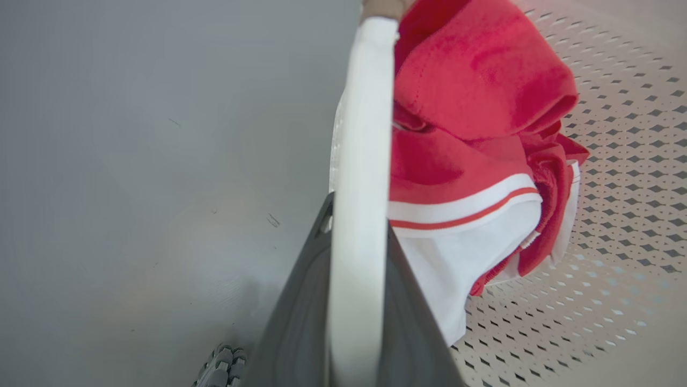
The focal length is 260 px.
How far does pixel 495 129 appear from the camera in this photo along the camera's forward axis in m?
0.117

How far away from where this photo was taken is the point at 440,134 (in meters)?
0.113

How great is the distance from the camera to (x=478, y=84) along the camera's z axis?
108 millimetres

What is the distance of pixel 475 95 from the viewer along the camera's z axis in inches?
4.30

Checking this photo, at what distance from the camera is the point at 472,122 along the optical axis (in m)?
0.113

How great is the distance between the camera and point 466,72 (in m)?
0.104

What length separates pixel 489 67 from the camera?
0.106 metres

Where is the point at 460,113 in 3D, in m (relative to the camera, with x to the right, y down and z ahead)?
(0.050, -0.030, 0.111)

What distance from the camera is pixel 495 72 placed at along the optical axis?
10.7 centimetres

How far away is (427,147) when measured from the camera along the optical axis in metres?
0.115
